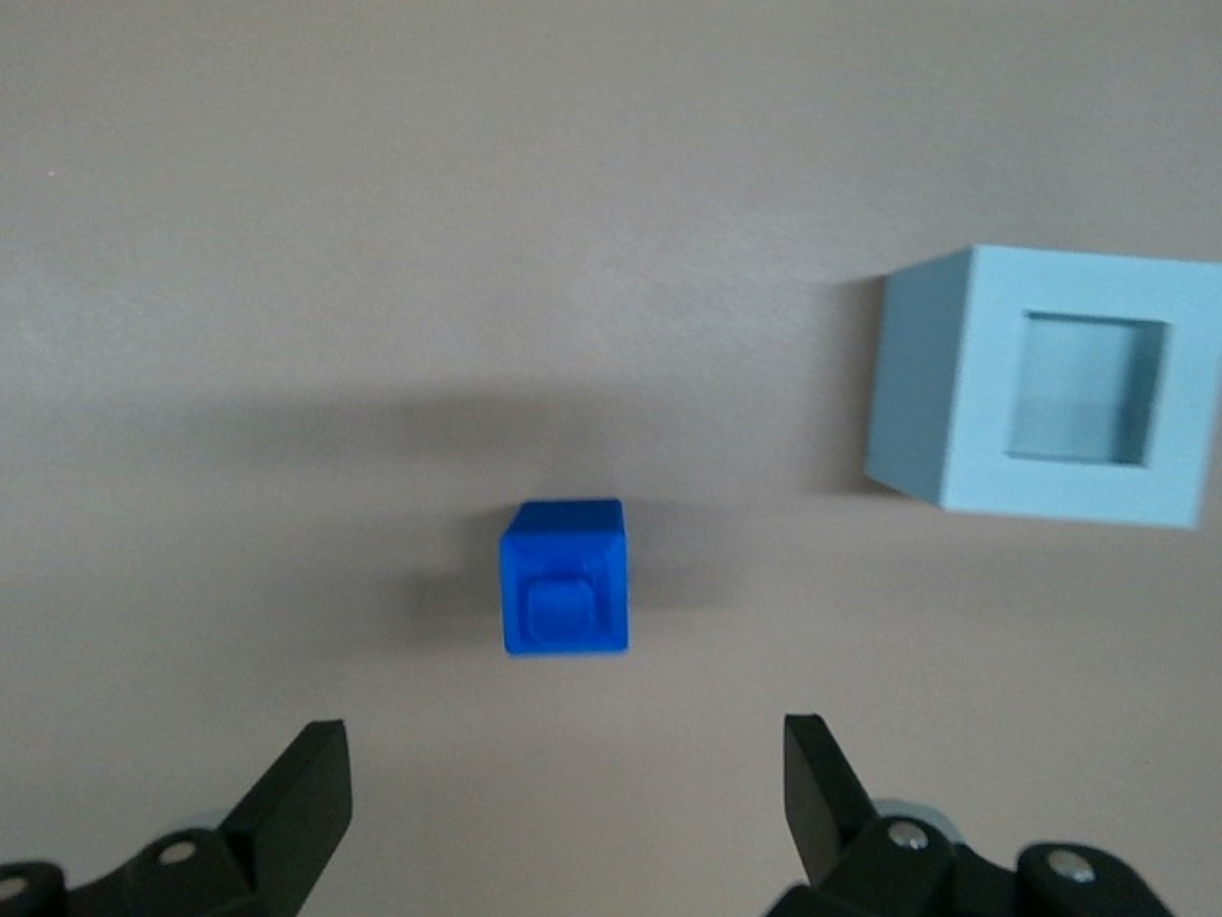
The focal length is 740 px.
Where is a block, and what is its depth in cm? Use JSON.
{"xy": [1045, 381], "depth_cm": 25.9}
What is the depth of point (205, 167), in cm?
31.0
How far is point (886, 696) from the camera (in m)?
0.346
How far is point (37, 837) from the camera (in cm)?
34.5
